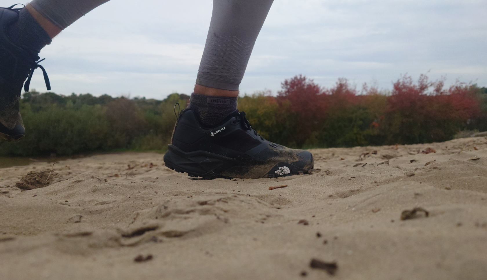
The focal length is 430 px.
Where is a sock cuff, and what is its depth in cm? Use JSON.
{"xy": [212, 108], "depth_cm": 85.0}
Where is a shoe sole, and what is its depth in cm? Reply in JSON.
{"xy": [206, 163], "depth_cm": 86.0}
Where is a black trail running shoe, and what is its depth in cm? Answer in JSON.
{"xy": [230, 152], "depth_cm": 86.3}
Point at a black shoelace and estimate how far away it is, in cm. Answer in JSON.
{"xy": [32, 72], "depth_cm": 80.1}
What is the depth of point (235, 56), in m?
0.818
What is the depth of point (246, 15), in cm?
79.6
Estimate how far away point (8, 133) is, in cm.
77.9
